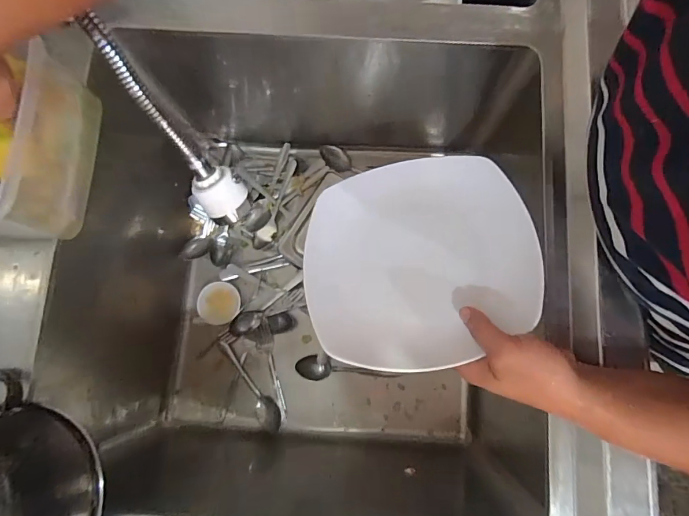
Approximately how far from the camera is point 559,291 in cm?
40.3

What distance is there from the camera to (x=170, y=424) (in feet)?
2.26

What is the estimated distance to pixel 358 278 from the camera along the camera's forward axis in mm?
439

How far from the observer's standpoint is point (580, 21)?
1.393 ft

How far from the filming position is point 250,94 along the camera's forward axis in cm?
70.9

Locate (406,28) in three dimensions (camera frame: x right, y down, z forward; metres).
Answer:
(0.070, -0.258, 0.453)

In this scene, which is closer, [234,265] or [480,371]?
[480,371]

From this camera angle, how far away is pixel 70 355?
664mm

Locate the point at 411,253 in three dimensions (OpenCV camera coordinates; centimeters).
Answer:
(7.4, -0.5, 44.2)

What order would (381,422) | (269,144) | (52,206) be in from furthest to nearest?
(269,144)
(381,422)
(52,206)

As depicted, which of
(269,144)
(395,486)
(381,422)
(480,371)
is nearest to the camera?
(480,371)

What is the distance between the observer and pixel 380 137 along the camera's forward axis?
70.7cm

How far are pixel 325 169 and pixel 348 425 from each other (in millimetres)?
438

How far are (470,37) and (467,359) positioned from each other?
0.35 metres

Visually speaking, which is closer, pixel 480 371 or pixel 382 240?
pixel 480 371

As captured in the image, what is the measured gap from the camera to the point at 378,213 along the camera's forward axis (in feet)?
1.51

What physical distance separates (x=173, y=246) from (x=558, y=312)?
24.14 inches

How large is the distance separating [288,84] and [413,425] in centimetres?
60.0

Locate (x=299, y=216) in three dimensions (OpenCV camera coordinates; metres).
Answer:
(-0.080, -0.075, 0.740)

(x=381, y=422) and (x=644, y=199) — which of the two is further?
(x=381, y=422)

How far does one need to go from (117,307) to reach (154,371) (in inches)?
4.95

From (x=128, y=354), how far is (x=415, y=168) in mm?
568

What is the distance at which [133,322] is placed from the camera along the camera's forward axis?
71.1 cm
